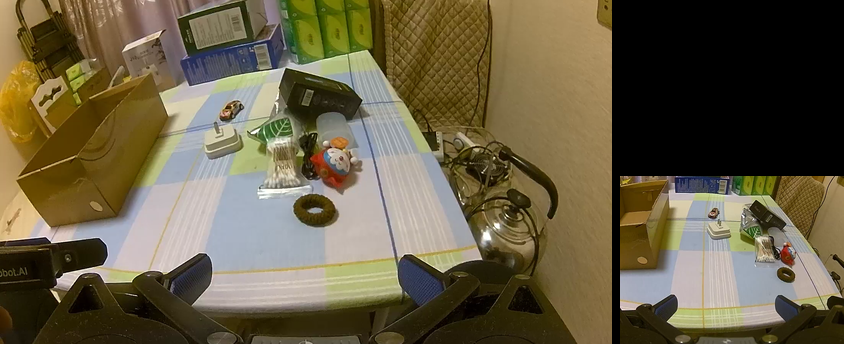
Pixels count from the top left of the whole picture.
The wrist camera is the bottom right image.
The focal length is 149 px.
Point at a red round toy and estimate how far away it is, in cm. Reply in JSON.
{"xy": [788, 256], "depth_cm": 38.6}
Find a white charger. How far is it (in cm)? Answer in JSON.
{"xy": [718, 230], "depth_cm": 44.0}
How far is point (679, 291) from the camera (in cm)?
30.3
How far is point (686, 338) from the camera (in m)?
0.06
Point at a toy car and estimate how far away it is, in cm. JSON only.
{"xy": [713, 213], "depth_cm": 53.9}
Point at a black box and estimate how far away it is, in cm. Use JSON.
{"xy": [767, 215], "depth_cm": 45.7}
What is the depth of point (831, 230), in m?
0.86
